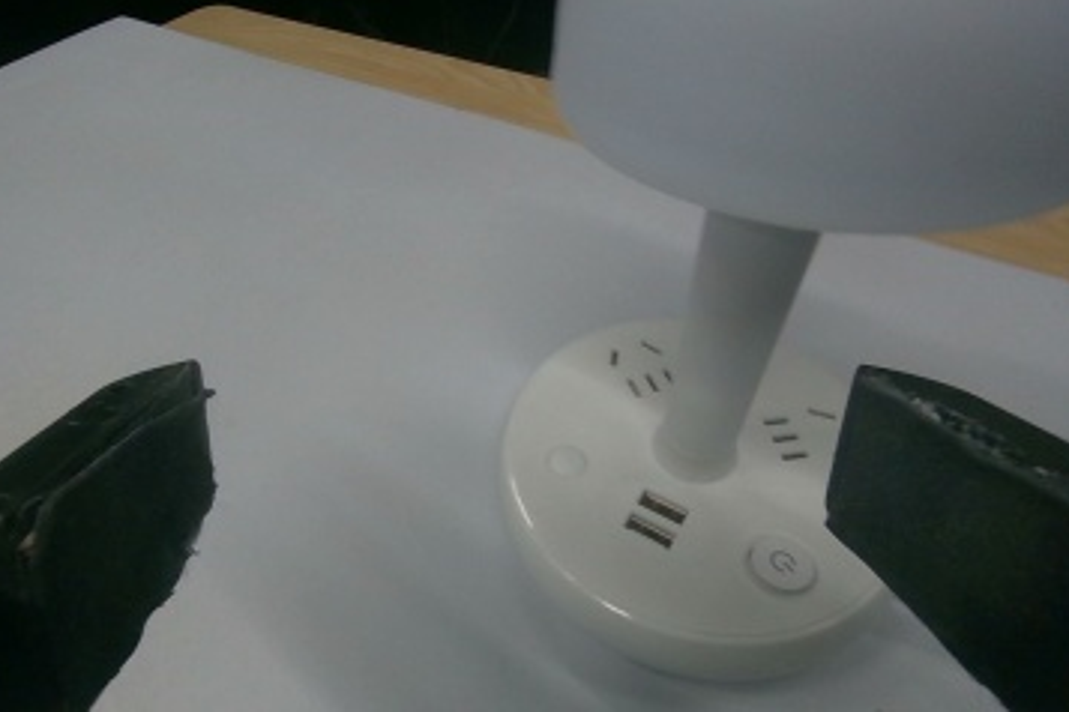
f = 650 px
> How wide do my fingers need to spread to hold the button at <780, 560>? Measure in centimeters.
1.6 cm
